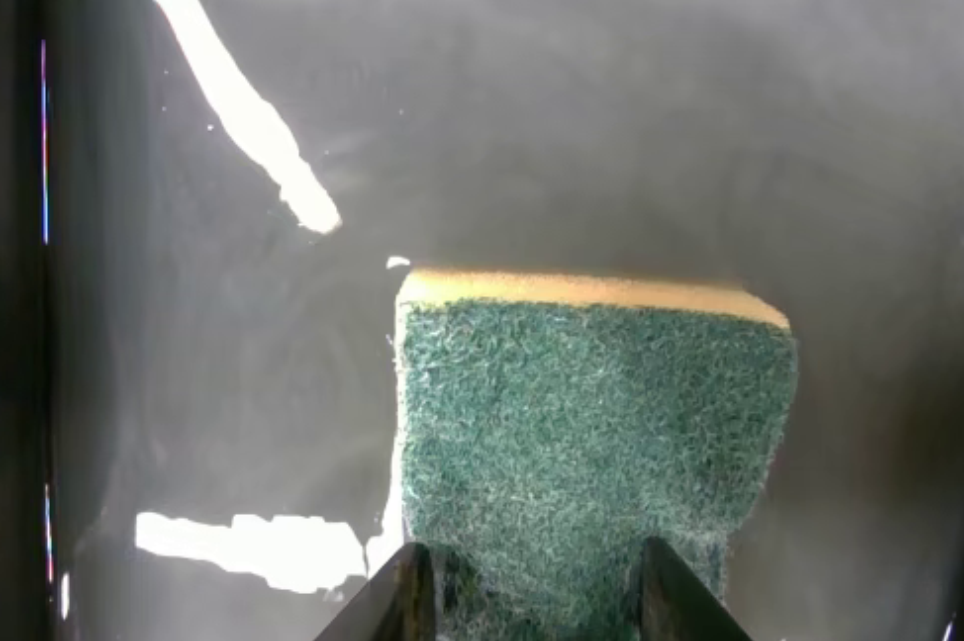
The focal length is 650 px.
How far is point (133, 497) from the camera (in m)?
0.116
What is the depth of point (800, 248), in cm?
10.8
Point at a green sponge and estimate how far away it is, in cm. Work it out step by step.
Position in the image: (596, 388)
Endpoints: (402, 486), (761, 486)
Apparent size = 761 − 402 = 359 px
Physical size ≈ 5.0 cm
Distance from the camera = focal length × physical size / apparent size = 650 × 5.0 / 359 = 9.1 cm
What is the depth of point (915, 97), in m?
0.103
